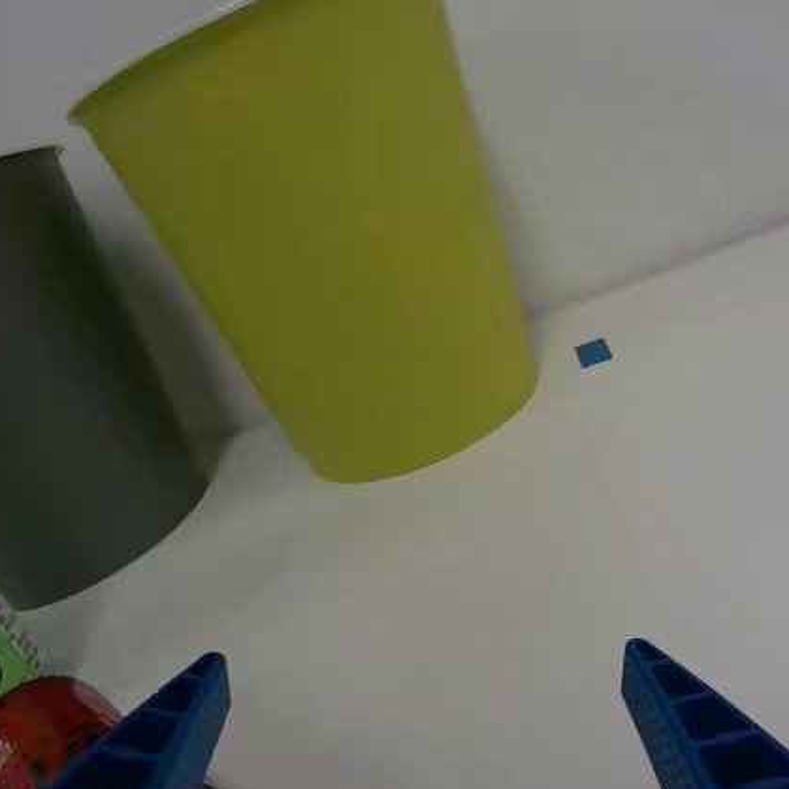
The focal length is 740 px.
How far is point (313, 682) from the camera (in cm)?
28.1
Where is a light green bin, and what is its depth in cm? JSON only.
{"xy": [324, 209], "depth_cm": 33.7}
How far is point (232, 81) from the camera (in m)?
0.306
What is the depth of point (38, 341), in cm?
39.9
